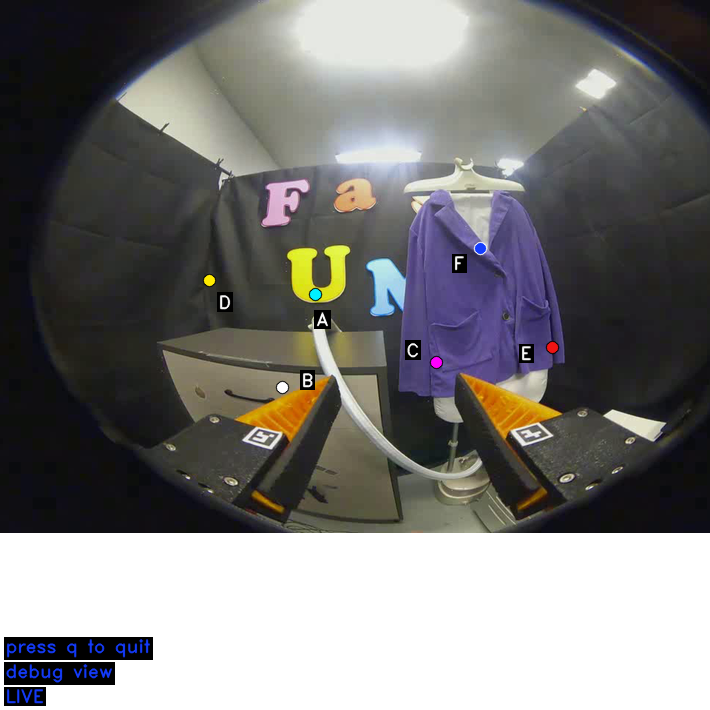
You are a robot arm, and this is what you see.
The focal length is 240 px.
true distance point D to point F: 49.7 inches.
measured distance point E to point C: 13.2 inches.
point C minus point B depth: 5.1 inches.
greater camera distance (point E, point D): Point D.
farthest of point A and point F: Point A.
